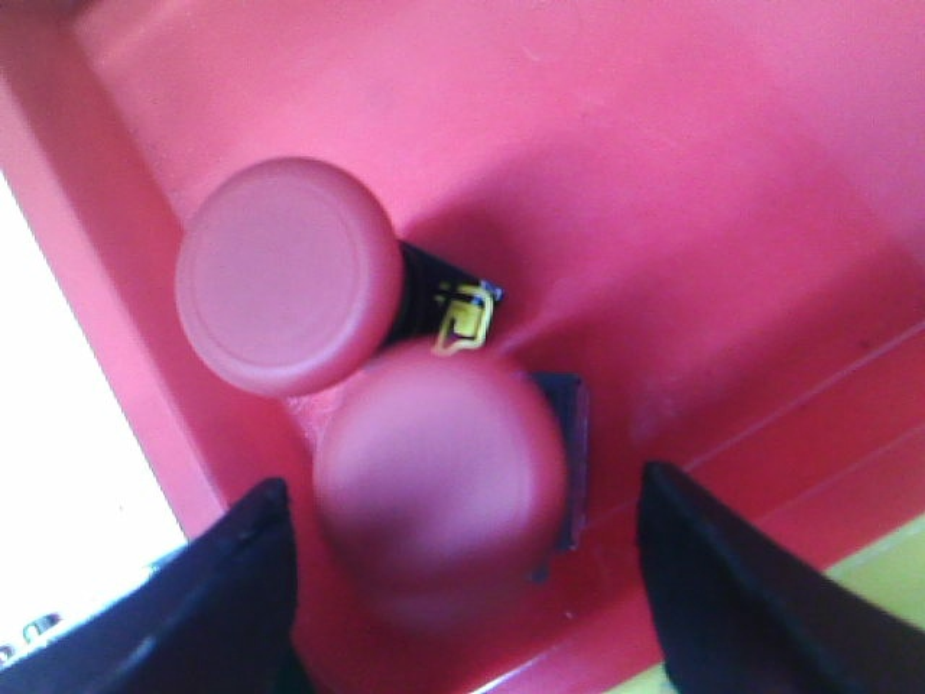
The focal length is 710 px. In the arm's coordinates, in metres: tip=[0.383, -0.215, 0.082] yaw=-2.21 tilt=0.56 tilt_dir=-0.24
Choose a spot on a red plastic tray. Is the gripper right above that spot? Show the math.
Red plastic tray: pixel (685, 181)
Where the gripper would land: (476, 525)
Offset right in the image ≈ 0.040 m
Offset up in the image ≈ 0.075 m
Image right, in the arm's axes = (cos(yaw), sin(yaw)) = (cos(-2.21), sin(-2.21)) = (-0.597, -0.803)
Image up, in the arm's axes = (-sin(yaw), cos(yaw)) = (0.803, -0.597)
Move = offset right · image right + offset up · image up = 0.040 · (-0.597, -0.803) + 0.075 · (0.803, -0.597) = (0.036, -0.077) m
New position = tip + move = (0.383, -0.215) + (0.036, -0.077) = (0.419, -0.292) m
Length of the move = √(0.036² + (-0.077)²) = 0.085 m
Lined up (within 0.02 m)? 0.085 ≥ 0.02, so no
